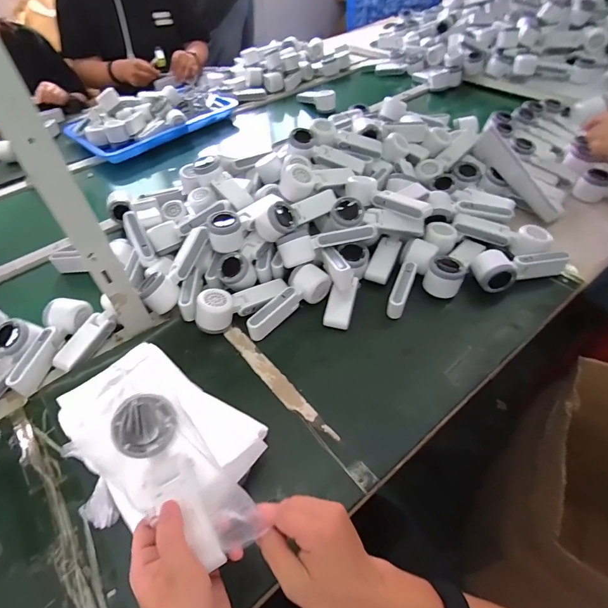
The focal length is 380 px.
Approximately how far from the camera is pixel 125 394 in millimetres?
492

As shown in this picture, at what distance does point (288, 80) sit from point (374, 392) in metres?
1.19

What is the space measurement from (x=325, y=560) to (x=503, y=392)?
1192 millimetres

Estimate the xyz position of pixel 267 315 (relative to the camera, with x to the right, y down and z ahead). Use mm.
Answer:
(-59, 18, 600)

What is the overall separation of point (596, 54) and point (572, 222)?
2.423 ft

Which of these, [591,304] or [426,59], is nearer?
[591,304]

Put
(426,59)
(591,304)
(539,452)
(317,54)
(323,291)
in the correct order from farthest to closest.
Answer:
(317,54)
(426,59)
(591,304)
(539,452)
(323,291)

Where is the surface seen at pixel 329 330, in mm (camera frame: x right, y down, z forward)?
(42, 44, 632)

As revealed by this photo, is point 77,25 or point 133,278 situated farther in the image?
point 77,25

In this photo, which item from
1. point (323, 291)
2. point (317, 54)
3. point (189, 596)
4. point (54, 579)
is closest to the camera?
point (189, 596)

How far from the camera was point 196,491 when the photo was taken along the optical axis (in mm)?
349

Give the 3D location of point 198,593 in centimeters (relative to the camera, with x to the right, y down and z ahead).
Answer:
(-8.6, 23.3, 30.4)

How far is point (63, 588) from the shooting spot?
406 millimetres

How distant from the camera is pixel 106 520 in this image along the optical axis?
1.400ft

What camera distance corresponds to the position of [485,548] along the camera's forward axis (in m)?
0.75

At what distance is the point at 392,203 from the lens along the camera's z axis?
2.254 ft

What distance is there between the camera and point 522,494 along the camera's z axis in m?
0.72

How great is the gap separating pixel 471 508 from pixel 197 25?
1.99 metres

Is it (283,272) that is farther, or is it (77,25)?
(77,25)

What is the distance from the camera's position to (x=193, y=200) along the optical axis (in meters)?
0.75

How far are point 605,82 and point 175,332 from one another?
3.165ft

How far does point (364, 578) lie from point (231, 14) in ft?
7.33

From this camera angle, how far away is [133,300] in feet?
1.89
